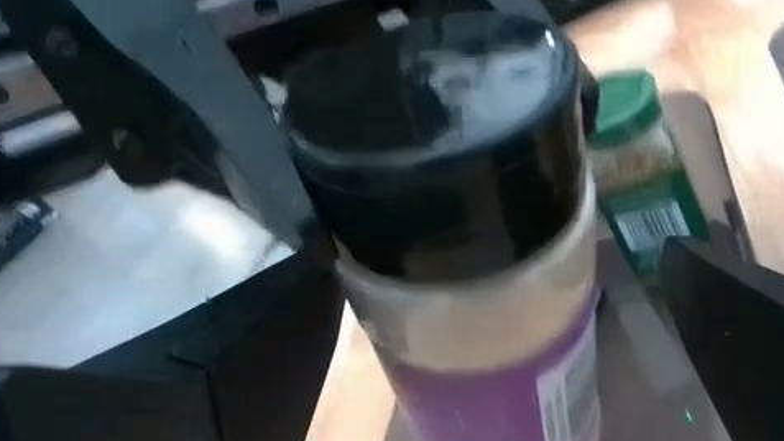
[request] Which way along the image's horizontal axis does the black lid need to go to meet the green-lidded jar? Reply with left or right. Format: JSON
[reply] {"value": "right"}
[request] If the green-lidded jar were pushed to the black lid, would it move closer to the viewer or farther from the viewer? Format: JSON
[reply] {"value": "closer"}
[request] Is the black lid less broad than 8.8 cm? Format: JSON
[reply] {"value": true}
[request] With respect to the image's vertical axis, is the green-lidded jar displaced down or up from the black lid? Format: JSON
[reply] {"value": "down"}
